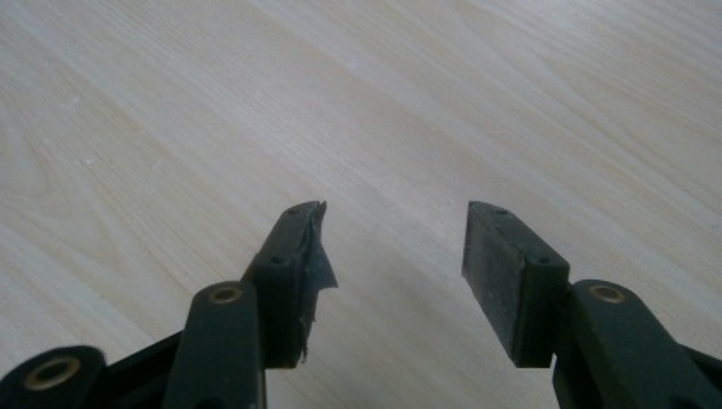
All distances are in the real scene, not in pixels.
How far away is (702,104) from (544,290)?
6.69 inches

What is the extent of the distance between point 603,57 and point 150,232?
0.222 metres

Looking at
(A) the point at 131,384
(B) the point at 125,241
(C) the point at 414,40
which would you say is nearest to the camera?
(A) the point at 131,384

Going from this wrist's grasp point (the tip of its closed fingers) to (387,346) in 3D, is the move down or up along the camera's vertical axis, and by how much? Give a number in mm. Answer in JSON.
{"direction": "down", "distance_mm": 48}

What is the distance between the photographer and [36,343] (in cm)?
14.3

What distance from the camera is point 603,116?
0.553ft

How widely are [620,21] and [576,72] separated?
1.56 inches

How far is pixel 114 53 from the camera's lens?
0.178 metres

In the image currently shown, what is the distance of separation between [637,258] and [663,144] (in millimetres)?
55

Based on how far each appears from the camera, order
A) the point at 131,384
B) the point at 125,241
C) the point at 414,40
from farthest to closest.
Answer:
the point at 414,40
the point at 125,241
the point at 131,384

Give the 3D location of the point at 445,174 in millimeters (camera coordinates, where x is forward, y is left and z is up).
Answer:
(161, -37, 13)

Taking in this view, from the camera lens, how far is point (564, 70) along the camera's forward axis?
0.175 m

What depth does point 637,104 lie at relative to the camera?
170mm

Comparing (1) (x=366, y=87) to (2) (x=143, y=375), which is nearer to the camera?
(2) (x=143, y=375)

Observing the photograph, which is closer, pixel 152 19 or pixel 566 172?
pixel 566 172

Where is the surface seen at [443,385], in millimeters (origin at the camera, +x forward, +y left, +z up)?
(139, -31, -68)

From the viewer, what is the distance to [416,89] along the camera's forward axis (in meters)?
0.172

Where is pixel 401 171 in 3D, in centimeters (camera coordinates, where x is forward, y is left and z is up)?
(16.2, -1.8, 1.4)

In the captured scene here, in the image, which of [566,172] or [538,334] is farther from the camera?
[566,172]

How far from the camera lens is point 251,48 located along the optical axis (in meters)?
0.179

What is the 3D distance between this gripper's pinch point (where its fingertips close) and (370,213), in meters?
0.045

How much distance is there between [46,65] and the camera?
17.6 cm

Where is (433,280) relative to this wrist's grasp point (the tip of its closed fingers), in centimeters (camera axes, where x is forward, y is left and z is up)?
(3.7, -2.1, -2.4)

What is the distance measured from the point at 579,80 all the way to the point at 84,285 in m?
0.235

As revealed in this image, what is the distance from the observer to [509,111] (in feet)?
0.555

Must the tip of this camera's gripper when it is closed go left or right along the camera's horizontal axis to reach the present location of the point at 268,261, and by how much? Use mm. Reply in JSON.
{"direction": "left", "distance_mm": 27}
